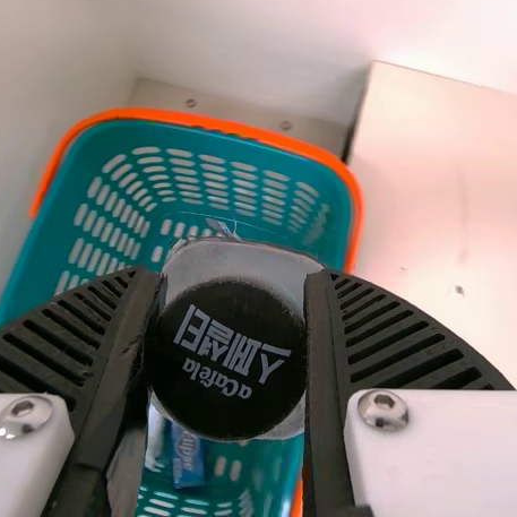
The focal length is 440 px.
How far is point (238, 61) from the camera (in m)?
0.54
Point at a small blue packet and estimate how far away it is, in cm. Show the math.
Pixel: (187, 446)
Edges: (171, 455), (204, 455)
Size in pixels = 204 − 171 = 33 px
True size ≈ 3.6 cm
Distance from the camera = focal length × true size / size in pixels = 440 × 3.6 / 33 = 48.0 cm
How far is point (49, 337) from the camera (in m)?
0.09
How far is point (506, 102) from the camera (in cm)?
46.1
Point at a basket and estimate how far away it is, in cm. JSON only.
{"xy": [144, 180], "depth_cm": 49.7}
